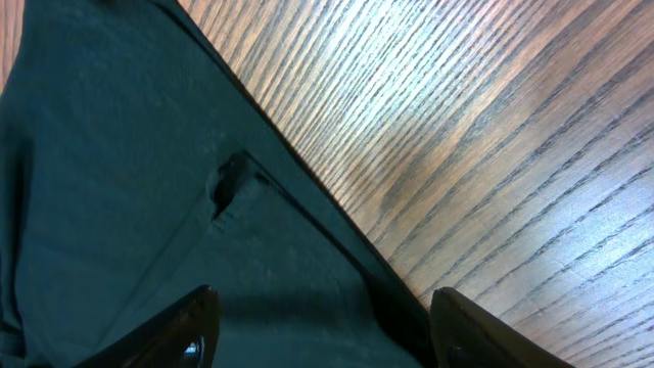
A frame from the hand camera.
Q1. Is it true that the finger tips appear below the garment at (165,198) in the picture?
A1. Yes.

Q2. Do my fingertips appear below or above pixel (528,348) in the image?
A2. Above.

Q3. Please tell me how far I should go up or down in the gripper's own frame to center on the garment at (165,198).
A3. Down 2.7cm.

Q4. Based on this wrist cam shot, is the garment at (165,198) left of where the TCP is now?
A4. Yes.

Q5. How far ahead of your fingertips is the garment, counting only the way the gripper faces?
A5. 11.7cm.

